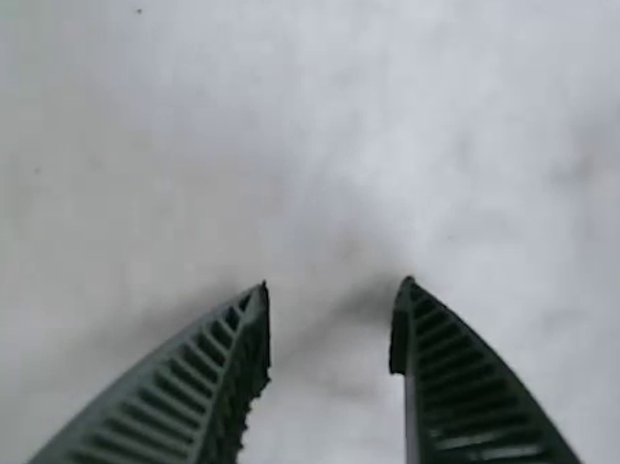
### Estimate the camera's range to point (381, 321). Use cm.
Depth: 13.1 cm.

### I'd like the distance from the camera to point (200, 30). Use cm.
Its depth is about 12.7 cm.

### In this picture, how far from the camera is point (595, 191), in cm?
About 12.5 cm from the camera.

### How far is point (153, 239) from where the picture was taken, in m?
0.132 m, roughly.

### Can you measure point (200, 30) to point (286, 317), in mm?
63 mm

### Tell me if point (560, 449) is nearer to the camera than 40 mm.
no

